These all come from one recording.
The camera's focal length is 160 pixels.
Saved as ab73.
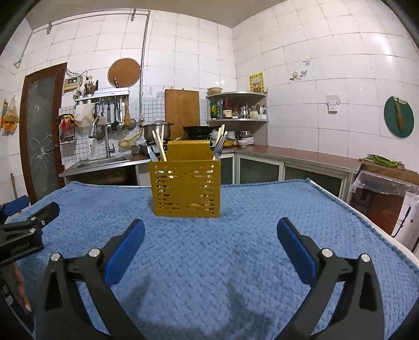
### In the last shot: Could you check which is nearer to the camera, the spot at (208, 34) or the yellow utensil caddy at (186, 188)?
The yellow utensil caddy at (186, 188)

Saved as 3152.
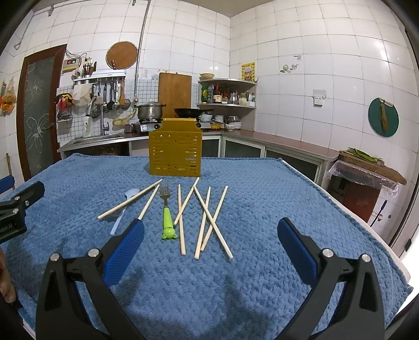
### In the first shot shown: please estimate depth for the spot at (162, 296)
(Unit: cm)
15.2 cm

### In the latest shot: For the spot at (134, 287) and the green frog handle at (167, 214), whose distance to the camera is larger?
The green frog handle at (167, 214)

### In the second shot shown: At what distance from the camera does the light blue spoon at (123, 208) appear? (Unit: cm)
28.1 cm

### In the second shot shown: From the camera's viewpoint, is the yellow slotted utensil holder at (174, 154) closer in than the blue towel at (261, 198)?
No

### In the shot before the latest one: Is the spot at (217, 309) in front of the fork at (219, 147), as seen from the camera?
Yes

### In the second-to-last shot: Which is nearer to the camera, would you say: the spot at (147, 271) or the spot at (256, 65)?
The spot at (147, 271)

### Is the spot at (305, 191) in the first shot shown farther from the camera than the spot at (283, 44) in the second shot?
No

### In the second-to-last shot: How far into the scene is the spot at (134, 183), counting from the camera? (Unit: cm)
116.3 cm

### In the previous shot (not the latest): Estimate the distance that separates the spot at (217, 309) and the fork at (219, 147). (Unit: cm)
32.9 cm

